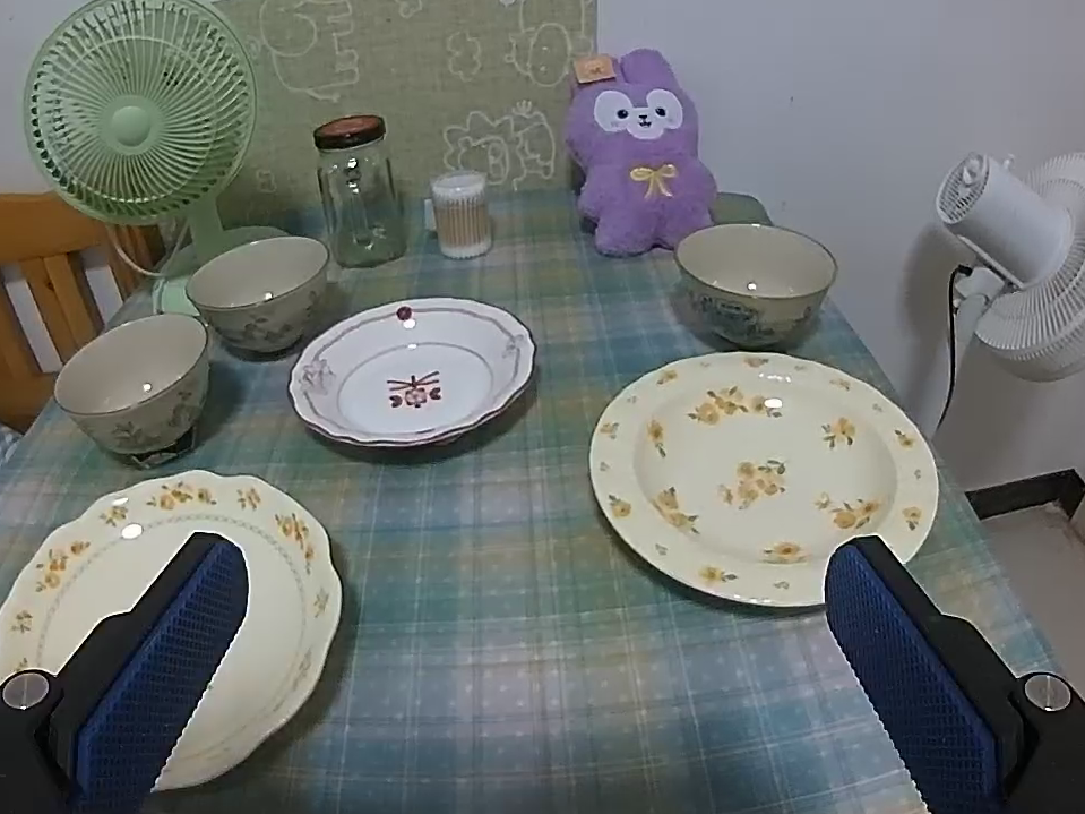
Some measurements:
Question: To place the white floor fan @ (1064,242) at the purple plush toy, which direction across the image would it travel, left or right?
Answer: Left

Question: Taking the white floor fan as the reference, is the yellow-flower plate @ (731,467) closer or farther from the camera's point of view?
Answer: Closer

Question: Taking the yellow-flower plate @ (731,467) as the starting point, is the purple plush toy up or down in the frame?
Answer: Up

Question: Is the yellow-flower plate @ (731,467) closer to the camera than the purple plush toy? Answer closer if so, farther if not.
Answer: Closer

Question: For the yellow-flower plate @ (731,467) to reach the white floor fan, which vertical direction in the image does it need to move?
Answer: Up

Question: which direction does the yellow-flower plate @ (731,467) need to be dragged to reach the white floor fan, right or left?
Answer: Right

